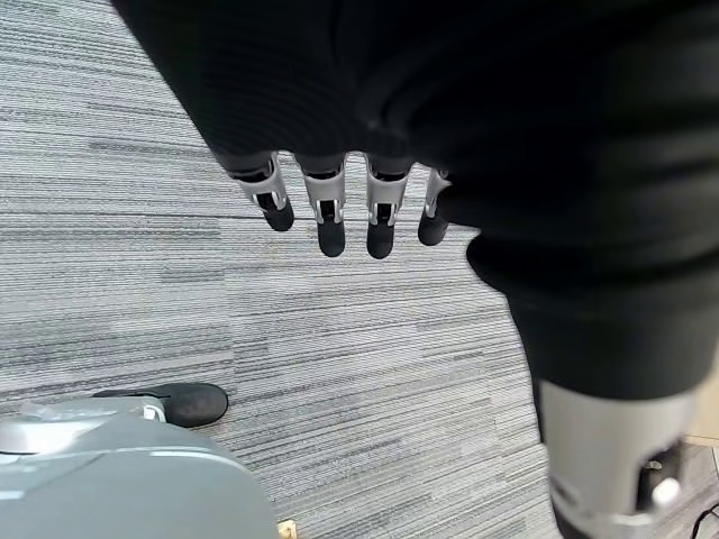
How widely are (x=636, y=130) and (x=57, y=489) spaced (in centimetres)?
21.4

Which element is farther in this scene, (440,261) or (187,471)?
(440,261)

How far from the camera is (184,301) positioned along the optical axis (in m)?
0.523

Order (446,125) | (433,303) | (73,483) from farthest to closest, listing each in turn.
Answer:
(433,303), (73,483), (446,125)

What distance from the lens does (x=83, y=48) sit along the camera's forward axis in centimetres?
50.9

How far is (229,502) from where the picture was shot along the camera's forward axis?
185mm

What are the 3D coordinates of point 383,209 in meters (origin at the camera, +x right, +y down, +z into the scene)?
(0.008, -0.040, 0.175)

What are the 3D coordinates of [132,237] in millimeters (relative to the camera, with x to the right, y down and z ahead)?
(-340, -76, 510)

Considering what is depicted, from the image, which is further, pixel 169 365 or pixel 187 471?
pixel 169 365

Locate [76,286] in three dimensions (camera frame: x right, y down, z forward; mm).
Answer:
(-396, -4, 481)

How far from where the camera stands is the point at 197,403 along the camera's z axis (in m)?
0.490

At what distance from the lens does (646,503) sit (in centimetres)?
6.9

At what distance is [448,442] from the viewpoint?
0.671 m

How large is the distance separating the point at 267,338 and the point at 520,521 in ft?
2.110

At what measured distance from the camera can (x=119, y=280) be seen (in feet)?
1.638

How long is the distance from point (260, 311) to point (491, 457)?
21.19 inches

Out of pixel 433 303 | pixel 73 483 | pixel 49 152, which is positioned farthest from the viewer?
pixel 433 303

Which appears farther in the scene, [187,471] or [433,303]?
[433,303]

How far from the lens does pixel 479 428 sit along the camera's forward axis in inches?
27.61

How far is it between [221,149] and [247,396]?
1.676ft

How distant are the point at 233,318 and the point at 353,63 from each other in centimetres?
53.1

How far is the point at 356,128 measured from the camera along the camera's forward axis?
0.080 meters

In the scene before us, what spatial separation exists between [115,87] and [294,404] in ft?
1.817
